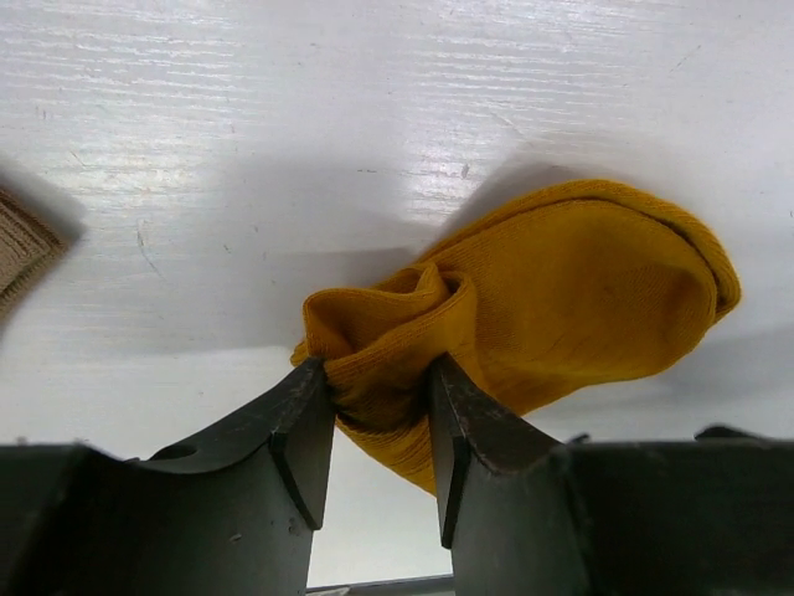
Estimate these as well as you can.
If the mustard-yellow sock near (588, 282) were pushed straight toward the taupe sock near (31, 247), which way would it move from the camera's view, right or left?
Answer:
left
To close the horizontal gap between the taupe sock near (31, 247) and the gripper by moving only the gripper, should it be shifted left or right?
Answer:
left
